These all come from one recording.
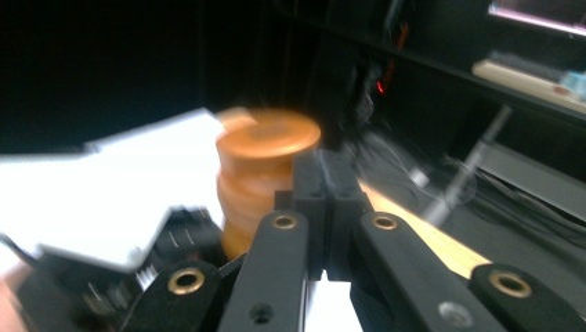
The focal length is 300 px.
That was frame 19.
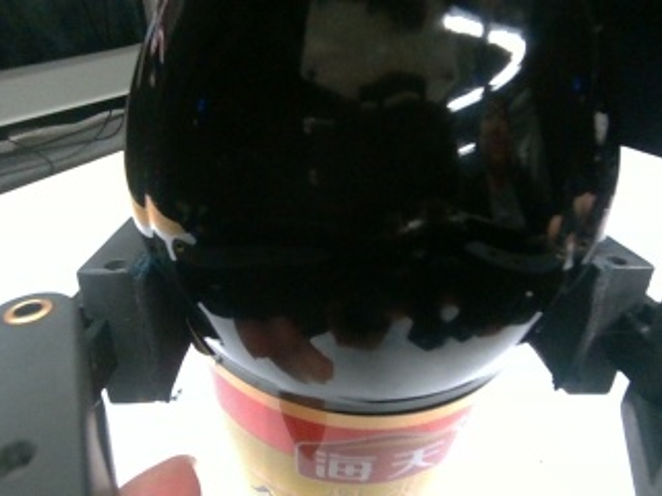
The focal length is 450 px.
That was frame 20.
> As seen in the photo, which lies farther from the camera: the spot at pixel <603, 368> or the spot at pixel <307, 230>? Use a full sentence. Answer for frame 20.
In terms of distance to the camera, between the spot at pixel <603, 368> and the spot at pixel <307, 230> the larger belongs to the spot at pixel <603, 368>.
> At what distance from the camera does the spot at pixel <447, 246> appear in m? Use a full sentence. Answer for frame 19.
The z-distance from the camera to the spot at pixel <447, 246> is 0.438 metres.
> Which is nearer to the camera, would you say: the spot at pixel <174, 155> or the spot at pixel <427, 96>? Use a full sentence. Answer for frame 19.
Out of the spot at pixel <174, 155> and the spot at pixel <427, 96>, closest to the camera is the spot at pixel <174, 155>.
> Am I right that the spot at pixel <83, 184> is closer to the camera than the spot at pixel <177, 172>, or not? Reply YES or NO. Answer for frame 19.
YES
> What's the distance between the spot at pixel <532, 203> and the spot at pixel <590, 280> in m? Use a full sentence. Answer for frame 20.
Going straight from the spot at pixel <532, 203> to the spot at pixel <590, 280> covers 0.033 metres.
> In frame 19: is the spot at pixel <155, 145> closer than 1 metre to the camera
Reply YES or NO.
YES
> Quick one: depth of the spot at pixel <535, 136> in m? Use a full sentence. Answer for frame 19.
The spot at pixel <535, 136> has a depth from the camera of 1.302 metres.
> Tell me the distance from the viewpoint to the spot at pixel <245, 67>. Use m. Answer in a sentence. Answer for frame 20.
The camera's distance to the spot at pixel <245, 67> comes out to 0.055 metres.
